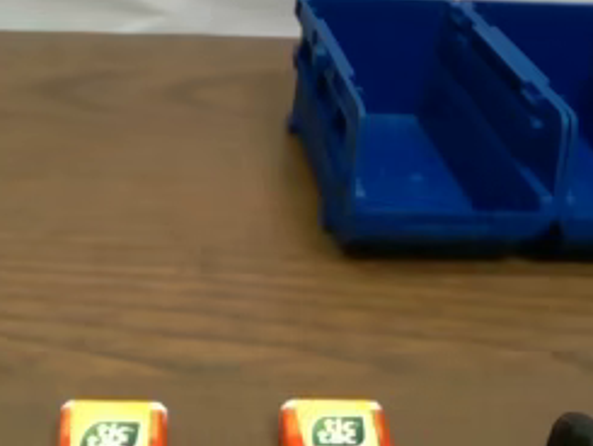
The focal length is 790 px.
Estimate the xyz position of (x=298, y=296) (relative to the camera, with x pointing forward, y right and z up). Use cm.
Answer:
(37.2, 0.0, -3.4)

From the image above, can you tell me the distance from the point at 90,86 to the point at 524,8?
277 millimetres

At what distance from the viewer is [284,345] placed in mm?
345

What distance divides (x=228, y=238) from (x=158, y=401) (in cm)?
11.1

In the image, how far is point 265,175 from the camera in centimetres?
45.0

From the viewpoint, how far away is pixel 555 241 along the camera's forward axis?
41.0 centimetres

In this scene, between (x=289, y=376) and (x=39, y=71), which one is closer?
(x=289, y=376)

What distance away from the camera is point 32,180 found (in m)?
0.411

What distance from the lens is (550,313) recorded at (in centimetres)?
39.3

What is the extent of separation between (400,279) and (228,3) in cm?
28.7

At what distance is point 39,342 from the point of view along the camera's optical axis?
319mm

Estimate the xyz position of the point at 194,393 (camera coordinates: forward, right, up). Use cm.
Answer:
(31.4, -4.1, -6.7)

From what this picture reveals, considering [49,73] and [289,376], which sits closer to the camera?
[289,376]

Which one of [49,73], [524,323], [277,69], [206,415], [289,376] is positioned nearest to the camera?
[206,415]

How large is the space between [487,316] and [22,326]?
210mm

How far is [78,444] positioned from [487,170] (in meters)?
0.263

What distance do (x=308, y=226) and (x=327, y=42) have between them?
3.75 inches

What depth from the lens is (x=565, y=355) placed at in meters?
0.371

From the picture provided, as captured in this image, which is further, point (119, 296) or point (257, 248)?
point (257, 248)

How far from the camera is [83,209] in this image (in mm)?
396

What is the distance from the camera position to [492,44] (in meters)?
0.429

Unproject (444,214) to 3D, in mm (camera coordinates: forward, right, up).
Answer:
(386, 67, 5)

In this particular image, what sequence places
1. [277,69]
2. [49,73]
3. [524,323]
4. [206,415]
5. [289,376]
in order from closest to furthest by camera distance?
[206,415] → [289,376] → [524,323] → [49,73] → [277,69]
